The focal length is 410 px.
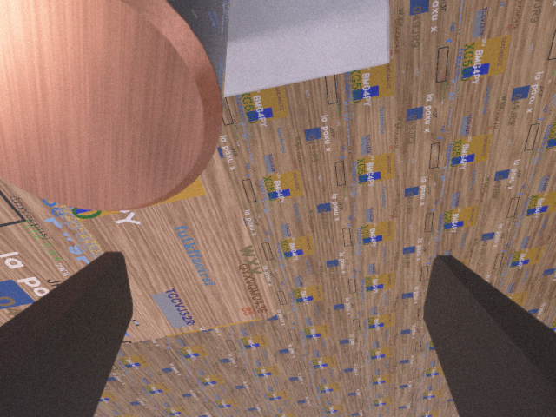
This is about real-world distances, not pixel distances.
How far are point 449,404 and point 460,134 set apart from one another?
5.462ft

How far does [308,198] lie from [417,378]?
1.239m

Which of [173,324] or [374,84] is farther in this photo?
[374,84]

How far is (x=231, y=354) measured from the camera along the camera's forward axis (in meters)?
1.627

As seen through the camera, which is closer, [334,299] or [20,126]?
[20,126]

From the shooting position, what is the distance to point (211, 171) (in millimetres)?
257

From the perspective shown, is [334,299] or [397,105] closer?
[397,105]

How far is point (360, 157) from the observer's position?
40.87 inches

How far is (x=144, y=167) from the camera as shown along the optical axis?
0.105m

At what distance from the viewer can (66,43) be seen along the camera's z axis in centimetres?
8.4

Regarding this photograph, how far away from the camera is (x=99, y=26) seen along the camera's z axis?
3.23 inches

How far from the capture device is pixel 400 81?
0.908m

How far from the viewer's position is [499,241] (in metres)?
1.290

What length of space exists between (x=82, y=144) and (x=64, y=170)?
0.010 metres

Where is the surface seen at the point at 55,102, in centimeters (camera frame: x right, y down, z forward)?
(-5.0, -2.4, 9.2)

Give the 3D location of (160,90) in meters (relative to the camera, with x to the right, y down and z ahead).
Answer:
(-0.026, -0.026, 0.092)

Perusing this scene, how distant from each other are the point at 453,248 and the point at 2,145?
4.441ft
